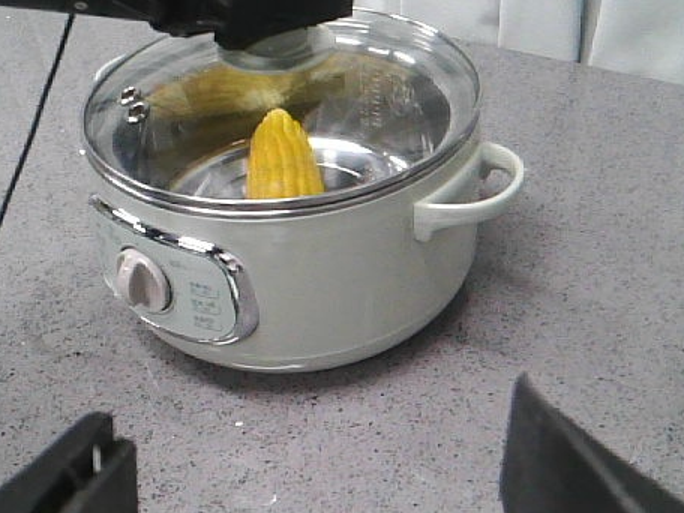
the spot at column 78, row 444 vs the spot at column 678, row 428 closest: The spot at column 78, row 444
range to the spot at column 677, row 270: 51.6 cm
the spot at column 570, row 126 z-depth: 66.2 cm
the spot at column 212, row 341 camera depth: 40.8 cm
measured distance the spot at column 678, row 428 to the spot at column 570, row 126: 32.0 cm
